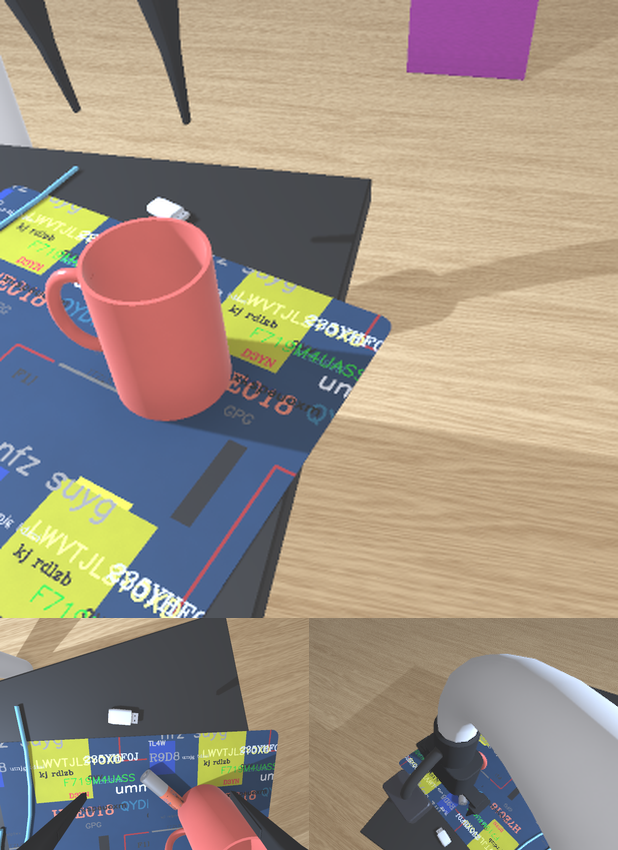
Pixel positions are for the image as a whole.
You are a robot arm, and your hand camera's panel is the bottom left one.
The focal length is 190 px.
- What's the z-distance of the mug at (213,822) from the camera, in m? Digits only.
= 0.214
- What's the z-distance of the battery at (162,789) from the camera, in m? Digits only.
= 0.260
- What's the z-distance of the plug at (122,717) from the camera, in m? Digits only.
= 0.243
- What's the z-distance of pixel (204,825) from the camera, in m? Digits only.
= 0.219
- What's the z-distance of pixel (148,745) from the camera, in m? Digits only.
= 0.266
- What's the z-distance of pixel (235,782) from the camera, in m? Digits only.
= 0.300
